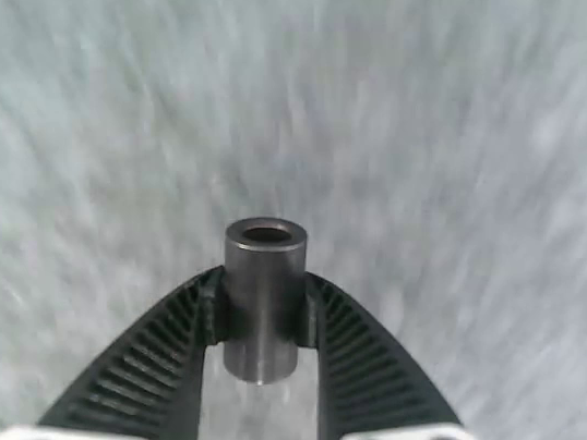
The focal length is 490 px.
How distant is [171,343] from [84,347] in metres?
0.062

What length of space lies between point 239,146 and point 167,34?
0.034m

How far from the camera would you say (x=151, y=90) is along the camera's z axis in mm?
130

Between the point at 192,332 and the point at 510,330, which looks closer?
the point at 192,332

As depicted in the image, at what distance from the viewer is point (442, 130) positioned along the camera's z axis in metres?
0.138

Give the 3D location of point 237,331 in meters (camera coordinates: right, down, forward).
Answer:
(-0.013, 0.026, 0.114)

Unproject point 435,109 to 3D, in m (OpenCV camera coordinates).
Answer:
(0.039, -0.031, 0.136)

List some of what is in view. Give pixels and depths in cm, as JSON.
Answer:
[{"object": "dark cylindrical metal sleeve", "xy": [265, 256], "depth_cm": 10.5}]

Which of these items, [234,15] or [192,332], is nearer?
[192,332]

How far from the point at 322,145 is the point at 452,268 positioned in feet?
0.180

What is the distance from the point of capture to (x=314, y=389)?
0.155 metres

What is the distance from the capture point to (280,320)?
0.111 metres

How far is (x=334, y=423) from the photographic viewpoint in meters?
0.082

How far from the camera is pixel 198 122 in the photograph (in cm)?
13.3

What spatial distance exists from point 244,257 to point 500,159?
82 millimetres

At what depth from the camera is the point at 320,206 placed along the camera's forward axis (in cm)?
14.1

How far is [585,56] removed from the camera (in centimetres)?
13.5
